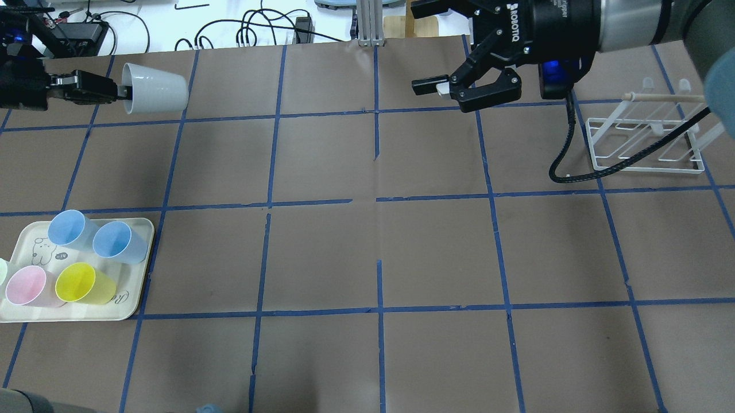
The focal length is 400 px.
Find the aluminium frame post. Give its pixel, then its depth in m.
(370, 12), 0.969 m
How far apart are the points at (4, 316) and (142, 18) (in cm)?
95.4
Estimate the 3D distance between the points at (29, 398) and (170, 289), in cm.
52.0
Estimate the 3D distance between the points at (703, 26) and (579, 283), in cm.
59.2
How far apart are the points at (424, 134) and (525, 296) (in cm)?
42.1
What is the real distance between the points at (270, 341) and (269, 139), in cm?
46.6
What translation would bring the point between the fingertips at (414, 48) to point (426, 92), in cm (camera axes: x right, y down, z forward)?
1.0, 5.3, -2.1
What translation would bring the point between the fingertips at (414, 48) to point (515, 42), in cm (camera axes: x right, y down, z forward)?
9.0, 1.3, -4.9
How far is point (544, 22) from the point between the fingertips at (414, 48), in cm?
12.9
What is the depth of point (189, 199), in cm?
90.8
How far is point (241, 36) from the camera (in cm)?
115.4
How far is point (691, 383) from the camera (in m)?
0.706
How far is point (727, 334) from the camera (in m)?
0.737
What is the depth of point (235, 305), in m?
0.803
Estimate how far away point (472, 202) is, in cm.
86.8
